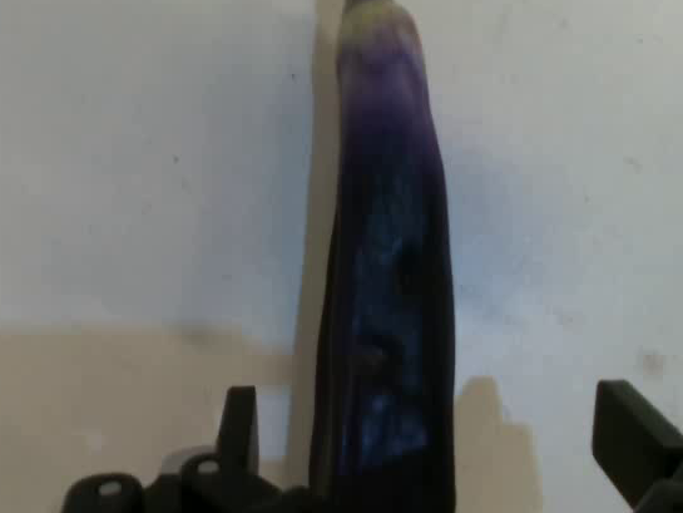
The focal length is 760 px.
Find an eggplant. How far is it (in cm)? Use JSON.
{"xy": [384, 437], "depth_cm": 19.7}
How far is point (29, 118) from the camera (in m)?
0.242
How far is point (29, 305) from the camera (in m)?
0.236
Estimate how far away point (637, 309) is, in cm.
24.6
